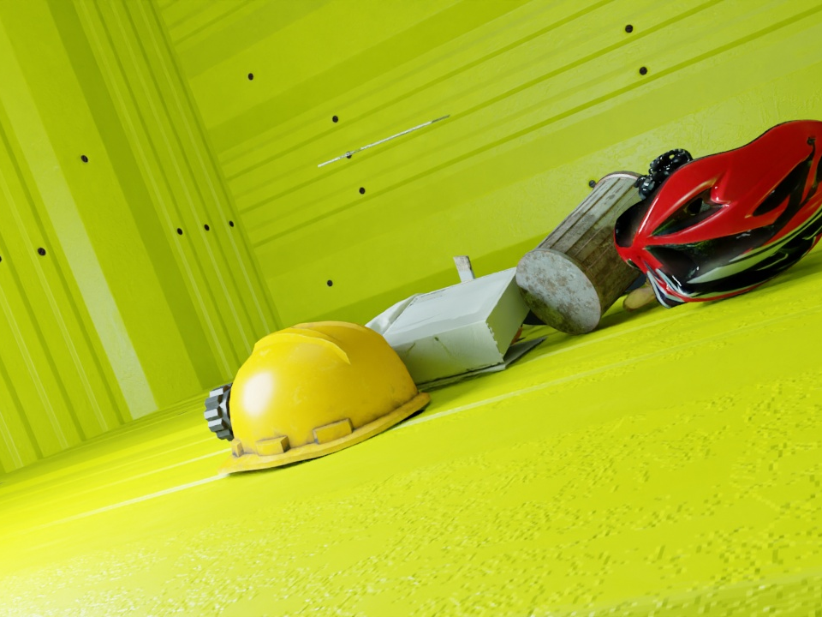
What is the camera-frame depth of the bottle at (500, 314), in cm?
109.7
